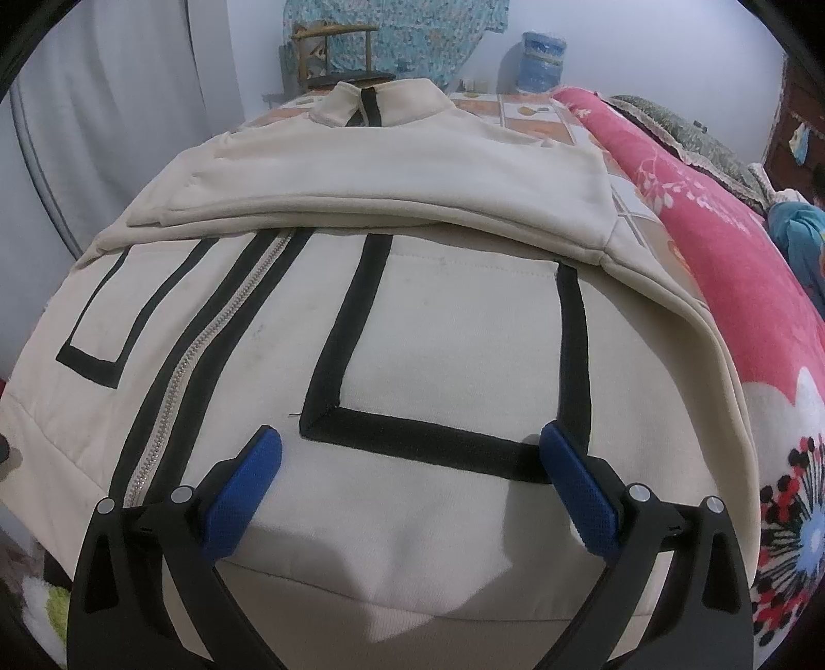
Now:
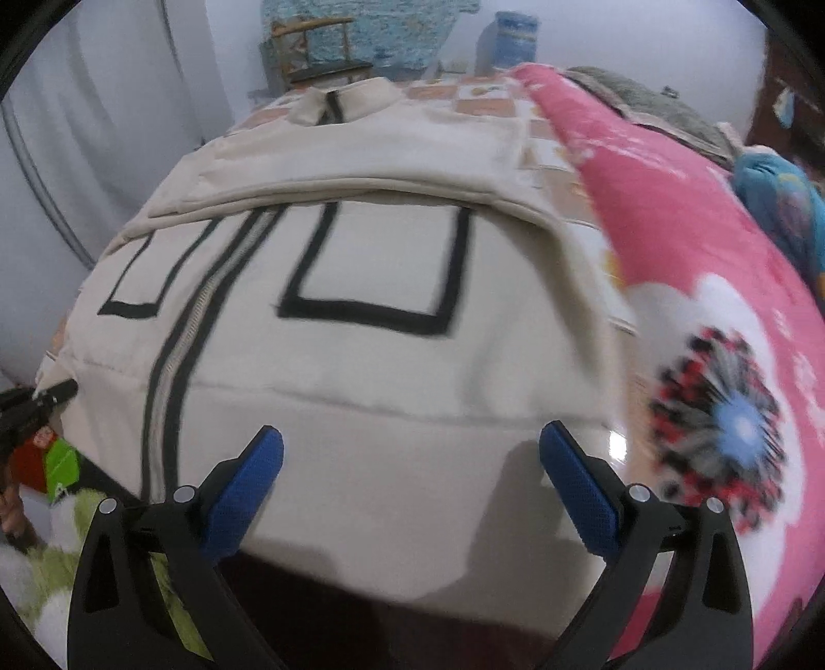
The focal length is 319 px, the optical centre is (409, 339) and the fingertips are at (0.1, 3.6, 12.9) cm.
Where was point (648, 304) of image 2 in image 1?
[755, 411]
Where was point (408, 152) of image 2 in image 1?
[475, 174]
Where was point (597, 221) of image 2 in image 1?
[703, 298]
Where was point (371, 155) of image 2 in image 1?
[427, 171]
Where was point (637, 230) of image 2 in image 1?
[738, 312]
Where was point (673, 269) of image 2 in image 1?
[776, 366]
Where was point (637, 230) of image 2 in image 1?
[739, 312]
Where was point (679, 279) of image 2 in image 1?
[781, 379]
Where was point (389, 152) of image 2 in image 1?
[448, 171]
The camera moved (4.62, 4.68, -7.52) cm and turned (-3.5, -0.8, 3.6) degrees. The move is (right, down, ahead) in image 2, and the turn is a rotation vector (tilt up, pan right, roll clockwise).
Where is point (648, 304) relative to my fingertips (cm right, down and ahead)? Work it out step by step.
Match in image 1: (755, 411)
Lens distortion: too large to triangulate
Depth by eye: about 17.1 cm
Right of the camera: about 16.3 cm
Down from the camera: about -2.4 cm
From the fingertips = (right, down, depth) - fingertips = (16.3, -2.4, 17.1) - (0.1, 3.6, 12.9) = (16.2, -6.0, 4.2) cm
If I closed now, would that point be between the fingertips? no
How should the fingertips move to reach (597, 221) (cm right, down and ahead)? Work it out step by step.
Match in image 1: (703, 298)
Lens distortion: too large to triangulate
Depth by eye: about 21.9 cm
Right of the camera: about 15.8 cm
Down from the camera: about -9.9 cm
From the fingertips = (right, down, depth) - fingertips = (15.8, -9.9, 21.9) - (0.1, 3.6, 12.9) = (15.7, -13.5, 9.0) cm
If I closed now, would that point be between the fingertips? no
